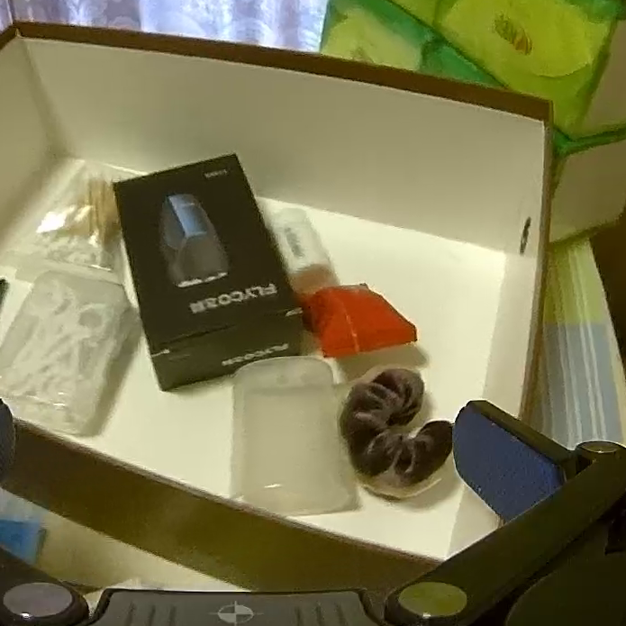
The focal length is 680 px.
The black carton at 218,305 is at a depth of 33.7 cm.
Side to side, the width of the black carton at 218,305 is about 7.8 cm.
